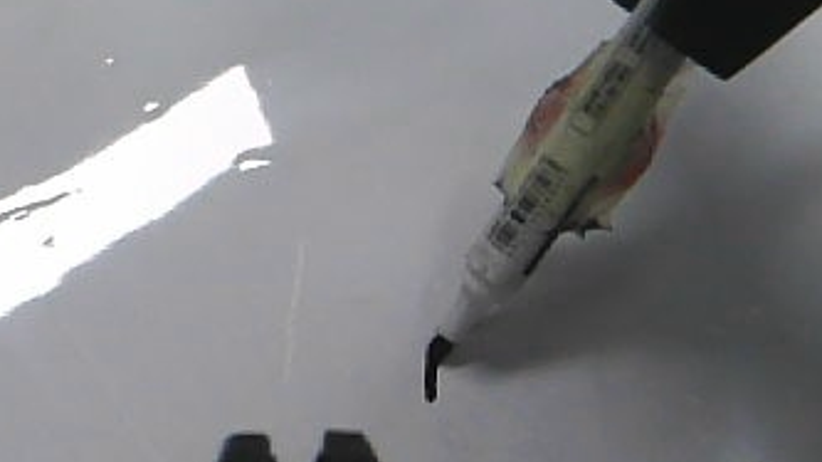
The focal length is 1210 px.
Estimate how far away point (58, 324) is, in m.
0.263
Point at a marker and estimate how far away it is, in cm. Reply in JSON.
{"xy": [591, 137], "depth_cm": 24.4}
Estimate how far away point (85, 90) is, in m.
0.295
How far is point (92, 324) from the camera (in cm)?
26.5
